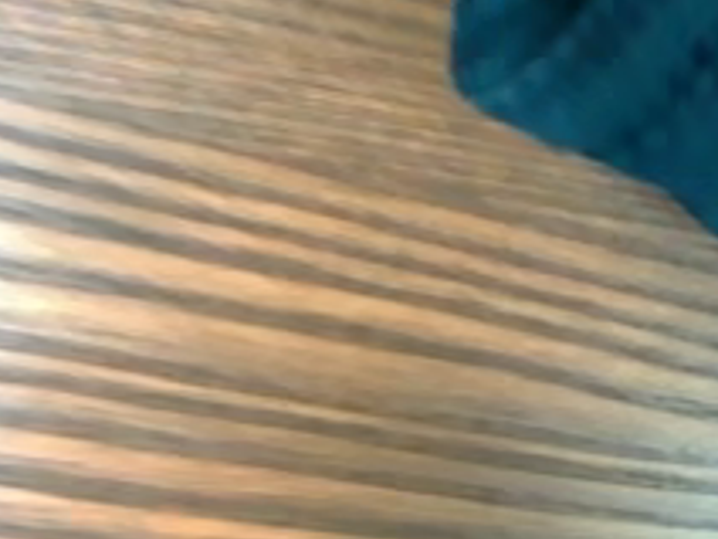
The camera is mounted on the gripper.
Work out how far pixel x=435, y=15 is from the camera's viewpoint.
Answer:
0.138 m.
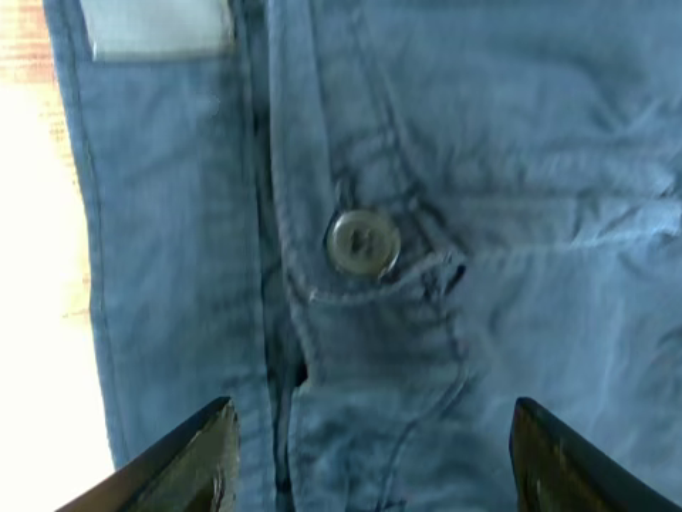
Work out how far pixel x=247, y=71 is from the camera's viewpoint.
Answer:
0.112 m.
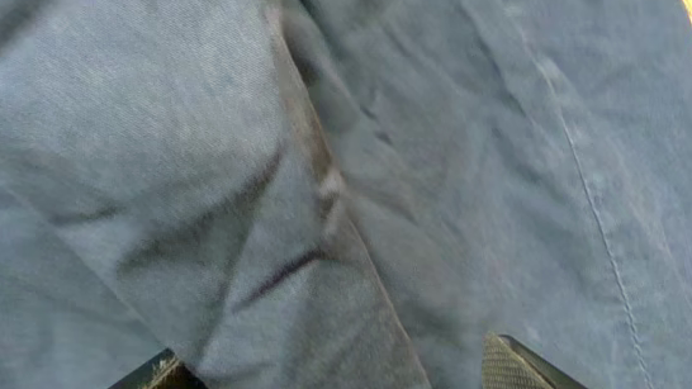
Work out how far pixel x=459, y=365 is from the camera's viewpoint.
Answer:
0.118 m.
